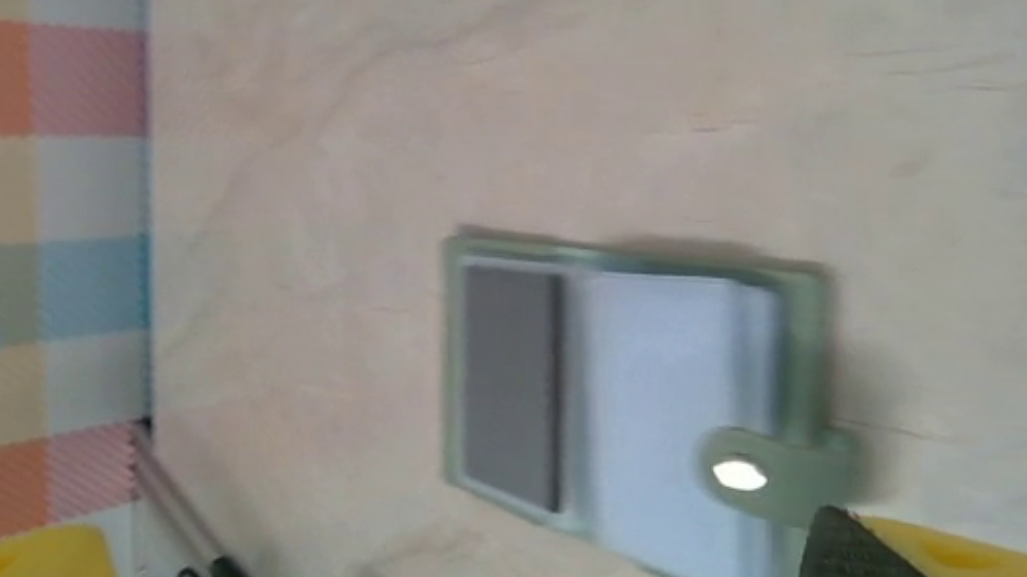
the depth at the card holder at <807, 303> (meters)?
0.217 meters
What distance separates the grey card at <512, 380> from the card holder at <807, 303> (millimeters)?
116 millimeters
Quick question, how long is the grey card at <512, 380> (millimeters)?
85 millimeters
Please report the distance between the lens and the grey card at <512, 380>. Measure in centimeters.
30.1 centimeters
